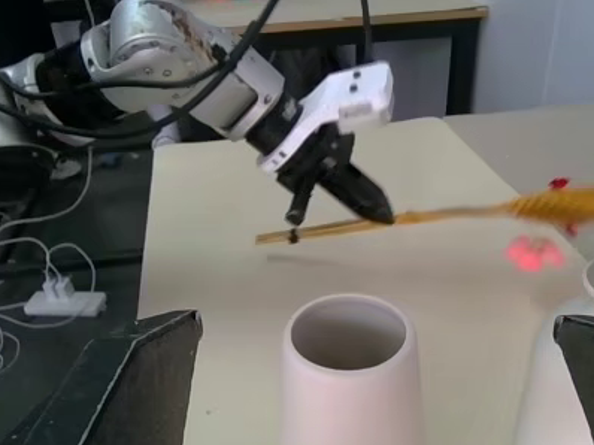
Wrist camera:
Operator: What is the distance between the camera and the spot at pixel (x=315, y=265)? Measure in cm. A rough figure will do. Just the number.
Robot: 53
Operator: Can you tell me whether the spot at pixel (x=172, y=87) or the spot at pixel (x=503, y=167) is closer to the camera?
Robot: spot at pixel (x=172, y=87)
Operator: Please tell me the depth of the spot at pixel (x=232, y=55) as seen from the camera. Measure in cm. A rough figure will do. Just the number.
Robot: 41
Operator: does the spot at pixel (x=108, y=111) sit further than 19 centimeters away from the lens
Robot: yes
Operator: Looking at this photo, what's the depth of the spot at pixel (x=109, y=399)? Measure in cm. A rough figure will do. Just the number.
Robot: 7
